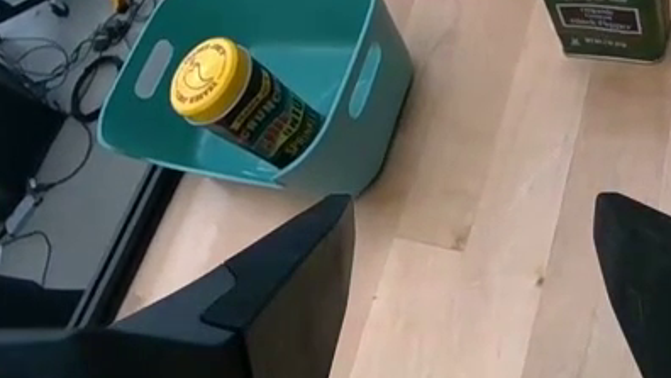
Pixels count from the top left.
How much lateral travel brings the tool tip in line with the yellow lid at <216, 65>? 0.119 meters to the left
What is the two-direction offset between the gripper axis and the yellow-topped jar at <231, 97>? 0.110 meters to the left and 0.028 meters down
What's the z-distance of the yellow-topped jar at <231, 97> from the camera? 0.292 meters
